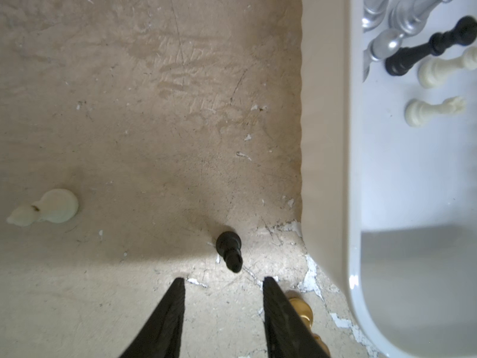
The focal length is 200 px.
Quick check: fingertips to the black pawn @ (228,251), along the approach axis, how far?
about 2.8 centimeters
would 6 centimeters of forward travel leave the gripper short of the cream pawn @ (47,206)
no
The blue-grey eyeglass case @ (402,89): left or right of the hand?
no blue-grey eyeglass case in view
